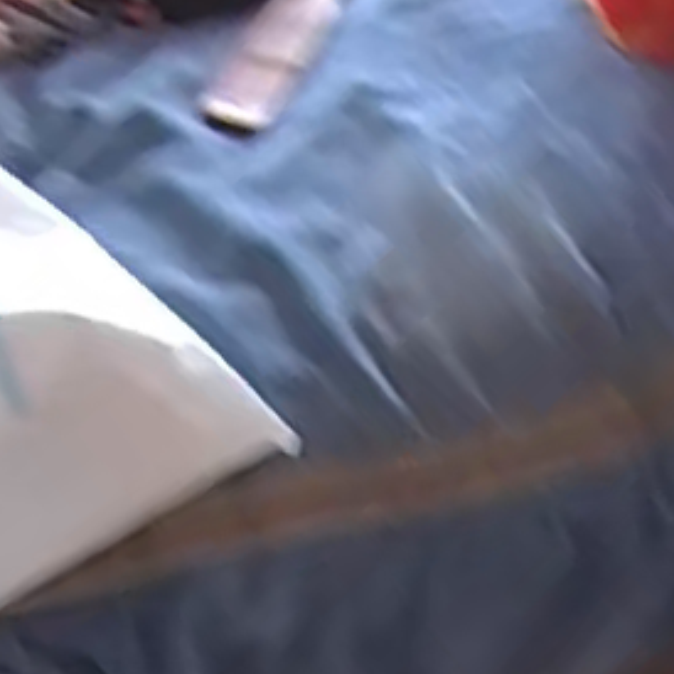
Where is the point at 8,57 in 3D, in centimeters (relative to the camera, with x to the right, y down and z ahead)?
(-18.6, -15.8, 78.8)

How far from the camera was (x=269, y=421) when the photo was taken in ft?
1.92

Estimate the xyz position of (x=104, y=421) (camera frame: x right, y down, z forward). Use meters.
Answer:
(-0.093, 0.034, 0.563)

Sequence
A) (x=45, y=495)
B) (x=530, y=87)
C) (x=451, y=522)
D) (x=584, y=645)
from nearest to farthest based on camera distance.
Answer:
(x=45, y=495) < (x=451, y=522) < (x=584, y=645) < (x=530, y=87)

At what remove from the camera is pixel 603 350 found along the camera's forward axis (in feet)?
2.06

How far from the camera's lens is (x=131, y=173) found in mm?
702

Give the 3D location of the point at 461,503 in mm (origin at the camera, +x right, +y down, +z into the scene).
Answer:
(53, 71, 605)

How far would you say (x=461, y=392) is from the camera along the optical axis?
0.61m

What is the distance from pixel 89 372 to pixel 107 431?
0.082 ft

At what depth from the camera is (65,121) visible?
2.423ft

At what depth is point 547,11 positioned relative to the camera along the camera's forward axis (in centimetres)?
81.7

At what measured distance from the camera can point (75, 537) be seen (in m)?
0.55

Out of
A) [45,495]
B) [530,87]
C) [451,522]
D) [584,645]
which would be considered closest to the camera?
[45,495]

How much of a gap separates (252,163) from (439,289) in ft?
0.44

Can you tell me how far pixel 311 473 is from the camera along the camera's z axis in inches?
23.27

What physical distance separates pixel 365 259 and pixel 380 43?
0.661 feet

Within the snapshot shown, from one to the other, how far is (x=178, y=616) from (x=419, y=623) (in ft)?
0.38

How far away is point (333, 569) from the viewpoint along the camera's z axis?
60.0cm

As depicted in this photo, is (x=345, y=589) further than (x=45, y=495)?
Yes

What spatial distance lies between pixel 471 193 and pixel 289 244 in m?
0.10

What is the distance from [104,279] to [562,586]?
245 millimetres

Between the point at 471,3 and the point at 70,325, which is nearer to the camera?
the point at 70,325

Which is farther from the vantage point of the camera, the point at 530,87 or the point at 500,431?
the point at 530,87
